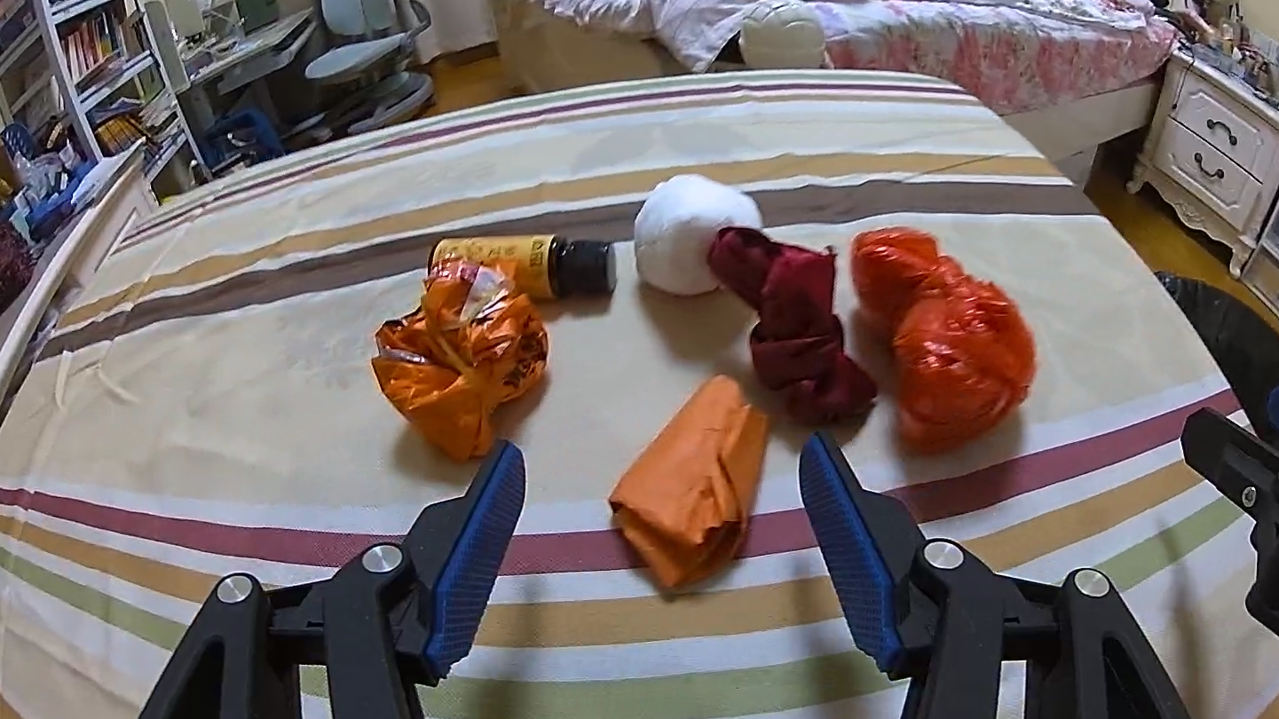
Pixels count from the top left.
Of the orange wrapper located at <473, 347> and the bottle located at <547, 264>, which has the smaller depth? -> The orange wrapper
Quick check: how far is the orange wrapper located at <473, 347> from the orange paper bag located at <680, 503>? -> Approximately 7.1cm
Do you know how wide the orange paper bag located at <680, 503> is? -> Approximately 3.2cm
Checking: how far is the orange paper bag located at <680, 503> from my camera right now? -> Approximately 12.1cm
